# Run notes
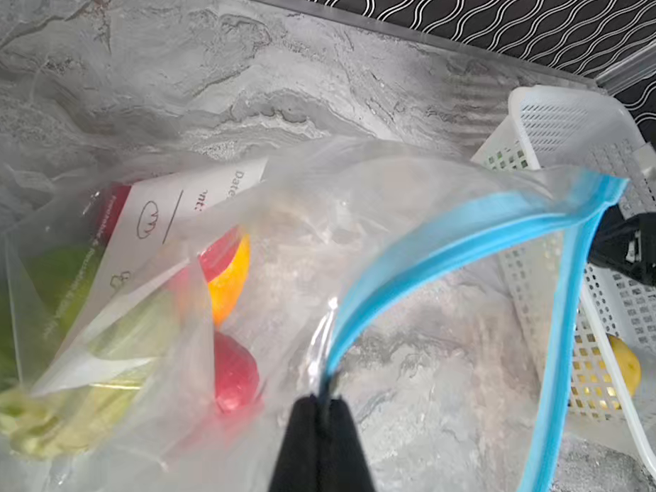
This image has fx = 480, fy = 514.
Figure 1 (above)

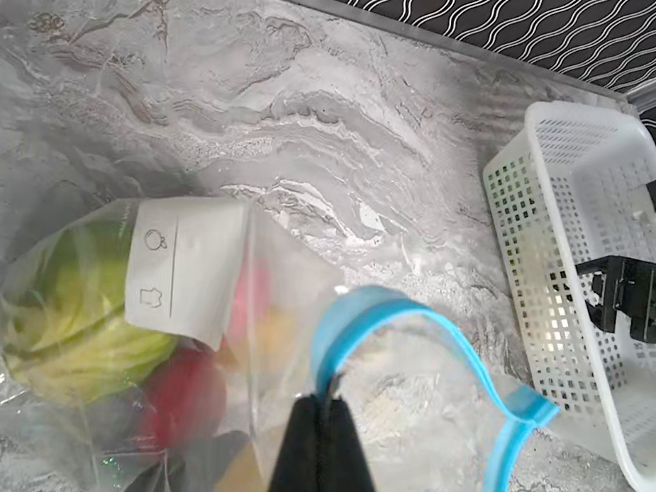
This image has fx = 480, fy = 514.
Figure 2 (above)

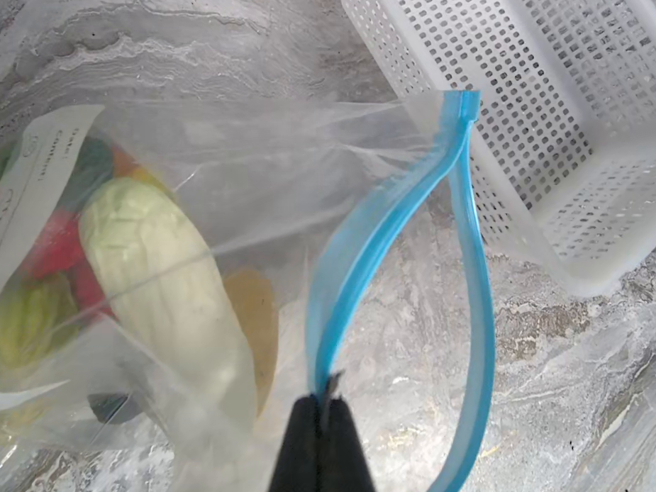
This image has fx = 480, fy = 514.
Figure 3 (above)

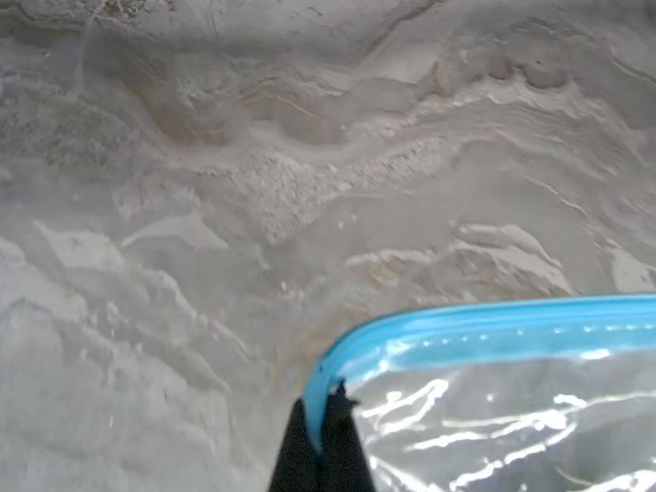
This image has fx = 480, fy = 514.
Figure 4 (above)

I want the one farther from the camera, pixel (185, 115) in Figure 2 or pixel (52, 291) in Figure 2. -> Pixel (185, 115) in Figure 2
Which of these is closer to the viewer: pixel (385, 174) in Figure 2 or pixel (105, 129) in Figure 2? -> Pixel (105, 129) in Figure 2
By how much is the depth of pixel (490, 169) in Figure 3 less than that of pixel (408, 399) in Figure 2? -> 0.127 metres
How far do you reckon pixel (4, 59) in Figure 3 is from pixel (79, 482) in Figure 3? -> Roughly 0.280 metres
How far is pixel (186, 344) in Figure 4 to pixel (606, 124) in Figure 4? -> Roughly 0.229 metres
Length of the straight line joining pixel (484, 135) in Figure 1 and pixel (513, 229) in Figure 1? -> Roughly 0.502 metres
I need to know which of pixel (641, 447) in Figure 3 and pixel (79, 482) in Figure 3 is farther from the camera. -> Pixel (641, 447) in Figure 3
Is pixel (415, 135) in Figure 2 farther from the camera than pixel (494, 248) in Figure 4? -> Yes
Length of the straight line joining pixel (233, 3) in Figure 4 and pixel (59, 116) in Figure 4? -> Roughly 0.079 metres
